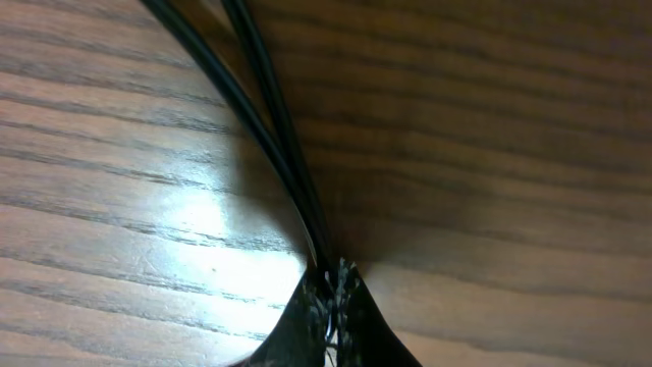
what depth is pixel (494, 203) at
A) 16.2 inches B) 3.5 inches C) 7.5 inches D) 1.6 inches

B) 3.5 inches

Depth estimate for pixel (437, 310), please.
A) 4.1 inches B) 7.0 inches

A) 4.1 inches

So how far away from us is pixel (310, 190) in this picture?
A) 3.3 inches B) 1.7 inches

A) 3.3 inches

